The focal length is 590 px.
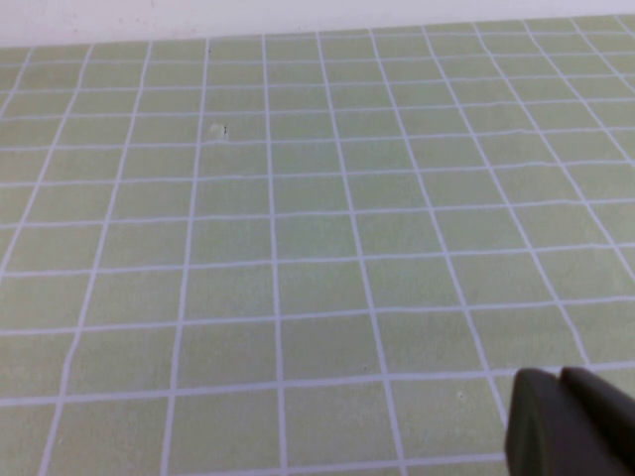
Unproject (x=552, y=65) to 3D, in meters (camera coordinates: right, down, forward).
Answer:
(0.227, -0.168, 0.564)

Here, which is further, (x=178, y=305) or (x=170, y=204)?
(x=170, y=204)

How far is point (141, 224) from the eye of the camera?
0.380m

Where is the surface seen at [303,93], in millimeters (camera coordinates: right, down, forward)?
(-5, -128, 505)

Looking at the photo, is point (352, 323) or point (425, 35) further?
point (425, 35)

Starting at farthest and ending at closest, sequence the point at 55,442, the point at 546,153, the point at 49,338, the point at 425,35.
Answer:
the point at 425,35 > the point at 546,153 > the point at 49,338 > the point at 55,442

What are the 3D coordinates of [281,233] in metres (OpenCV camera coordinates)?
(-0.018, -0.007, 0.376)

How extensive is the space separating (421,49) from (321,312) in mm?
346

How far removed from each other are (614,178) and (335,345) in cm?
26.2

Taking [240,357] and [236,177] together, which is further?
[236,177]

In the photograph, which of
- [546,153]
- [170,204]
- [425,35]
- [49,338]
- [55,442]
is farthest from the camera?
[425,35]

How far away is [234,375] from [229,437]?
0.033m

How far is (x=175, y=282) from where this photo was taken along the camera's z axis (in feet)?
1.131

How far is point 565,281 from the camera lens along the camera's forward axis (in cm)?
36.0

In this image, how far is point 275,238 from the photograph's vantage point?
37.3cm

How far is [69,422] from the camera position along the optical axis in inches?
11.03

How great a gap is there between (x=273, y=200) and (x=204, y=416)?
0.535 feet

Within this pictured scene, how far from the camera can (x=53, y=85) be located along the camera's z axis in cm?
49.7

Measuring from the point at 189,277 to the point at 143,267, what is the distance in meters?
0.029

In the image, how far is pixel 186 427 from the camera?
28.0cm

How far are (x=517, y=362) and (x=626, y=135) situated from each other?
10.57 inches

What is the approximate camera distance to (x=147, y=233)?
37.4cm

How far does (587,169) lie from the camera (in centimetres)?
44.5
